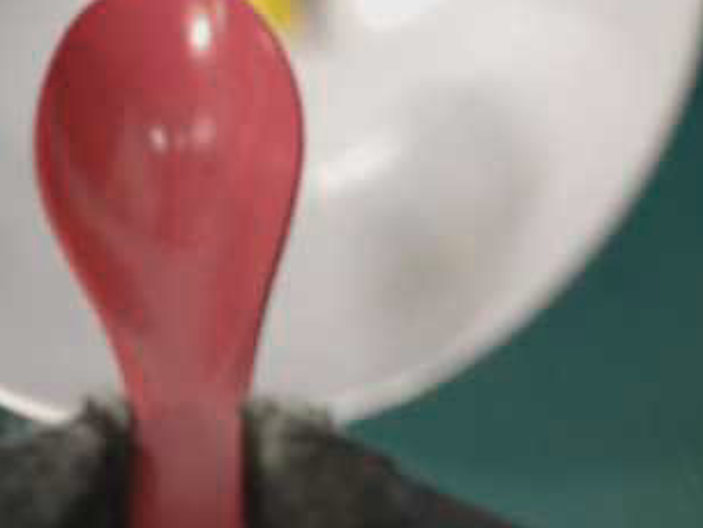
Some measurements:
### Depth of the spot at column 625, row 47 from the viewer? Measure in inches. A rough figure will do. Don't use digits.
nine inches

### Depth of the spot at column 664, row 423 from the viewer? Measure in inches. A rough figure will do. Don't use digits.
eleven inches

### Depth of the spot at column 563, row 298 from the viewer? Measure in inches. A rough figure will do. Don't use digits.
eleven inches

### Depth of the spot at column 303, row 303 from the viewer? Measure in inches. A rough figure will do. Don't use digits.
ten inches

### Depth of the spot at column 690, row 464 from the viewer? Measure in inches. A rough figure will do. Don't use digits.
eleven inches

